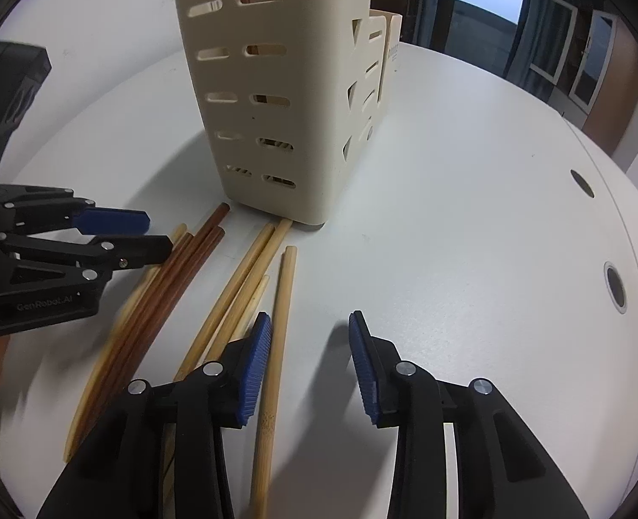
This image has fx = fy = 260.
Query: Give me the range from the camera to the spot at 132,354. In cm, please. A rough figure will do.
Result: The camera is 11 centimeters from the spot at 132,354.
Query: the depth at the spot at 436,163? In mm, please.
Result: It's about 207 millimeters away.
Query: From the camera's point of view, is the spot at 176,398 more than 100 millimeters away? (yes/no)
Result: no
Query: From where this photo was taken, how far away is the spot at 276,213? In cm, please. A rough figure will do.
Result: Approximately 16 centimeters.
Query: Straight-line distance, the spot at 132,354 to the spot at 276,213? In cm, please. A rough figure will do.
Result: Close to 12 centimeters.
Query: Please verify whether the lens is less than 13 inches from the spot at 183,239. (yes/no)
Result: yes
